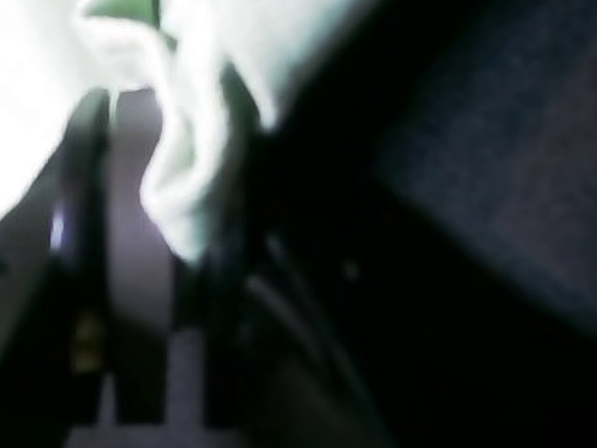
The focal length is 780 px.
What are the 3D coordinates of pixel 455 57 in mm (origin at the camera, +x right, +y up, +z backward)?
(16, 18, -88)

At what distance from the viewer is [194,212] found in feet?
0.297

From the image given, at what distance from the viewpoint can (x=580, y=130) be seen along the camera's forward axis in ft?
0.287

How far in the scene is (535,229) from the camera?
3.51 inches

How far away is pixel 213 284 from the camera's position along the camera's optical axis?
0.093m

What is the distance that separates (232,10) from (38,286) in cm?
4.1

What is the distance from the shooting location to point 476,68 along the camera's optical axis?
87 millimetres

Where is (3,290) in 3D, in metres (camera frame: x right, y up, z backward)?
(-0.031, -0.007, -0.077)

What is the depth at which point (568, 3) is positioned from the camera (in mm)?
85

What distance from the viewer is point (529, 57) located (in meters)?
0.087

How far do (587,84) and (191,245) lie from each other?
0.046 metres

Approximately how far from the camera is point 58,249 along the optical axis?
0.084 metres

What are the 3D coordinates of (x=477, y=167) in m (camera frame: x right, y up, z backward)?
(0.019, 0.006, -0.089)

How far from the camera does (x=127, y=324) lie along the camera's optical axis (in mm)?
93
